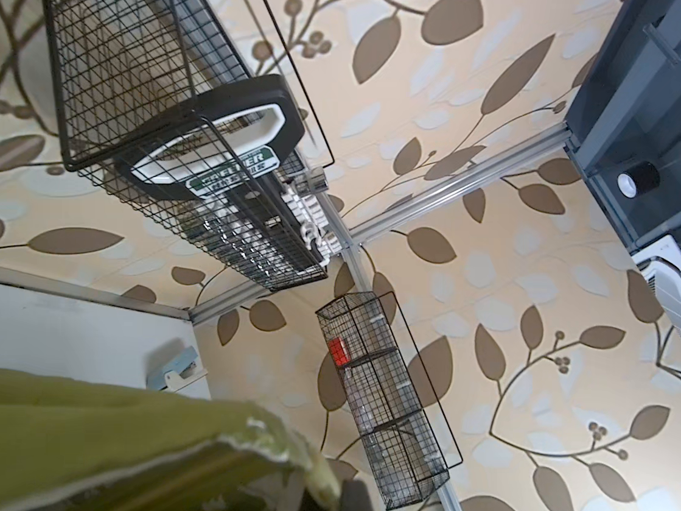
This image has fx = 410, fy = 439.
What's the distance from my viewpoint to the spot at pixel <583, 204> (metres)? Roughly is fine. Just the number.

0.88

Which one's nearer, the spot at pixel <6, 148> or the spot at pixel <204, 350>?

spot at pixel <6, 148>

hey which is further back, the spot at pixel <239, 304> or the spot at pixel <433, 130>

spot at pixel <239, 304>

The spot at pixel <268, 279> closer than the spot at pixel <316, 375>? Write 1 for yes and 0 for no.

1

Between the spot at pixel <239, 304> and the spot at pixel <316, 375>, what's the distance (metres)? Roughly is fine. Just the number.

0.26

